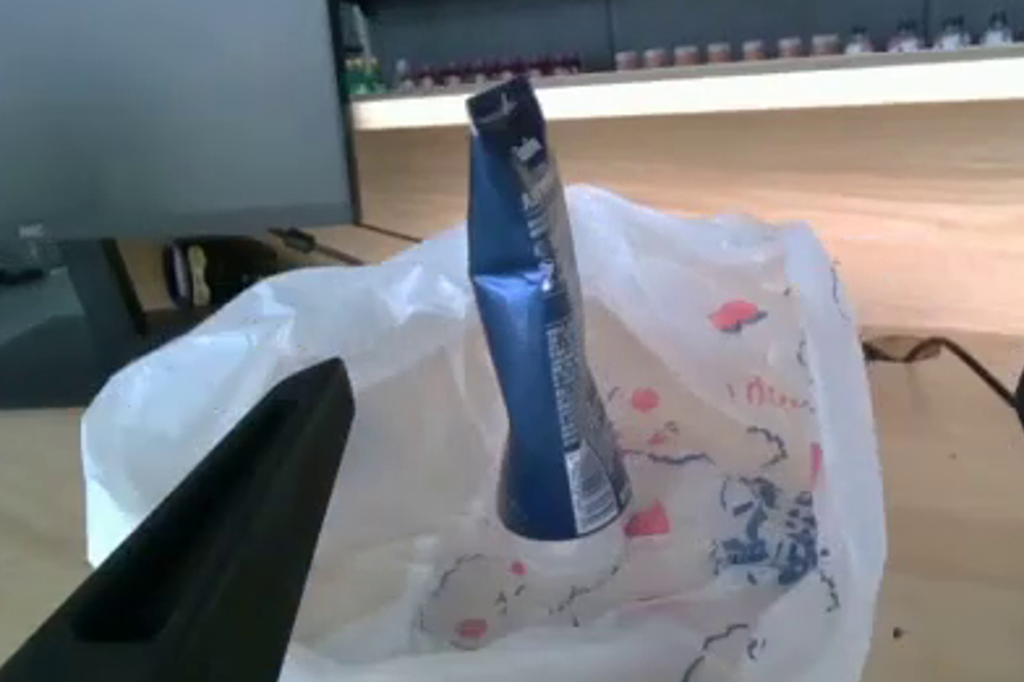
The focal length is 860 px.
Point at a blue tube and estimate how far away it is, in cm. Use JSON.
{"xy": [565, 492], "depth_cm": 32.9}
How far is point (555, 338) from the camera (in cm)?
29.7
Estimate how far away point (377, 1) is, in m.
2.093
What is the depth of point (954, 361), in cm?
52.0
